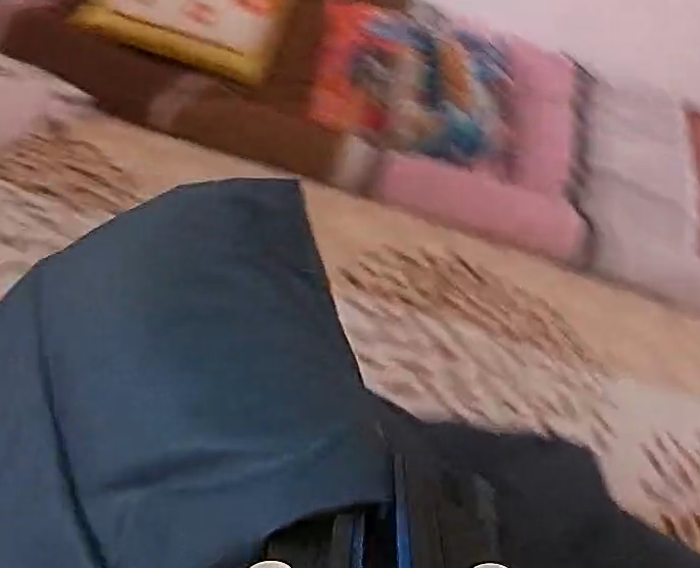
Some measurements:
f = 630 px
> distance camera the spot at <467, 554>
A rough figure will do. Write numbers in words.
Eight centimetres.
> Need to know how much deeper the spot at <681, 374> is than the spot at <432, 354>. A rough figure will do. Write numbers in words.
Seventeen centimetres.
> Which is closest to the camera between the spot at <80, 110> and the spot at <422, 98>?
The spot at <80, 110>.
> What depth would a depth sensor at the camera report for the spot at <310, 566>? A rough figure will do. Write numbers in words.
Eight centimetres.
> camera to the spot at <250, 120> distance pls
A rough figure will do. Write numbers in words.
Ninety-seven centimetres.
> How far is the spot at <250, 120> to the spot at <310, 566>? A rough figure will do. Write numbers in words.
Ninety-five centimetres.
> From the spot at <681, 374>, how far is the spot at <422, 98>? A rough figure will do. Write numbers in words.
Sixty-three centimetres.
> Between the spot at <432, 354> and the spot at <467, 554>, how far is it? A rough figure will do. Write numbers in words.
Fifty-nine centimetres.
